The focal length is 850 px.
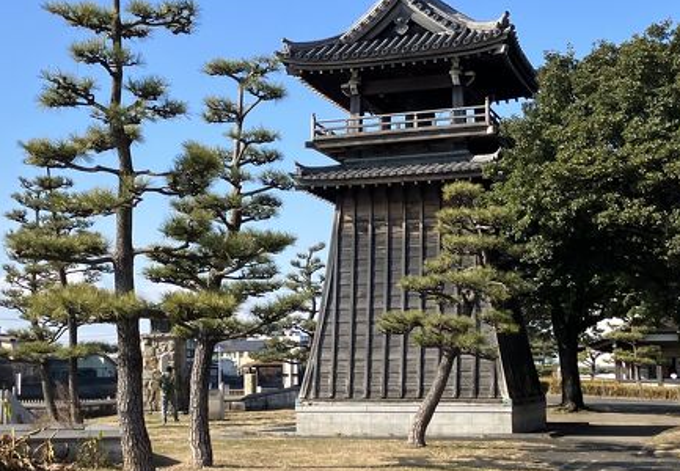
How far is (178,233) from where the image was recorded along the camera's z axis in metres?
12.9

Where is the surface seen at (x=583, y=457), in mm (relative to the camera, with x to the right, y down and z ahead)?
(5485, 5014, 19152)

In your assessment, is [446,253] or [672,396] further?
[672,396]

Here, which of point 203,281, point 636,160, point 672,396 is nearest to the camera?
point 203,281

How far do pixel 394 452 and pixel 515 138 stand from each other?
9.19 meters

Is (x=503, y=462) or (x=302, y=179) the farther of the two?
(x=302, y=179)

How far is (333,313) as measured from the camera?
2619 cm

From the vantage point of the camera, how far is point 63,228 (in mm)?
14899

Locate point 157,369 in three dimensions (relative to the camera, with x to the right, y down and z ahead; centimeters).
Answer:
(-854, 629, 3919)

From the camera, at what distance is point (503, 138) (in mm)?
25587

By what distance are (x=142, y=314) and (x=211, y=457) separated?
5.38 m

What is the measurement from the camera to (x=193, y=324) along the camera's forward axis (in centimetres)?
1289

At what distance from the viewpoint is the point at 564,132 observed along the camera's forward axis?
832 inches

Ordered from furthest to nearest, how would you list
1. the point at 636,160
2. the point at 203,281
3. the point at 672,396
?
1. the point at 672,396
2. the point at 636,160
3. the point at 203,281

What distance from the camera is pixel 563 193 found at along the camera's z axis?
2041 cm

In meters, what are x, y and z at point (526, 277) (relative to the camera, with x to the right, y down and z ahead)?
(5.21, 1.17, 23.85)

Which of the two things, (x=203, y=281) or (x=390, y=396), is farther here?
(x=390, y=396)

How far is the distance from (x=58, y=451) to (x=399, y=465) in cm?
665

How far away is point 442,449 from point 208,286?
791cm

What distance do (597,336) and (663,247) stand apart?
39.2 meters

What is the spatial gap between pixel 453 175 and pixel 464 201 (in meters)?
1.44

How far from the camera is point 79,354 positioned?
547 inches

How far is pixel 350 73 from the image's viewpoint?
2693 cm
